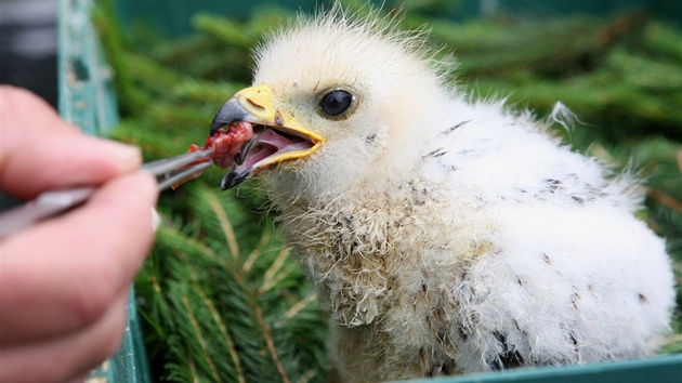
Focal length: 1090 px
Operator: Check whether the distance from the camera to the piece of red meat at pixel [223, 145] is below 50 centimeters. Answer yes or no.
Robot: Yes
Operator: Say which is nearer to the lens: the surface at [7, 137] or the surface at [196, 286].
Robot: surface at [7, 137]
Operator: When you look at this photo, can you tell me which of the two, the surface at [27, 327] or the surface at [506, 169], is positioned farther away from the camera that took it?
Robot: surface at [506, 169]
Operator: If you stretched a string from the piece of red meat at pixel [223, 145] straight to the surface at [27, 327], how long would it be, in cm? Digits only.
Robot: 10.5
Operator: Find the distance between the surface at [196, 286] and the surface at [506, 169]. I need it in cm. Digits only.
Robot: 12.8
